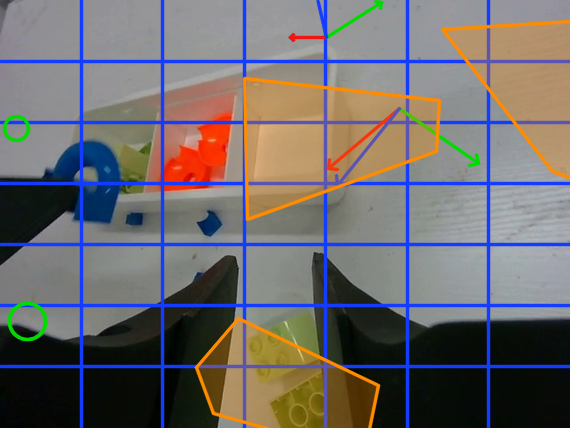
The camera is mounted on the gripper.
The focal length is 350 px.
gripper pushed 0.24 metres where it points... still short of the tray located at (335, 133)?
no
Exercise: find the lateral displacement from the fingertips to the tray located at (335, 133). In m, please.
right 0.036 metres
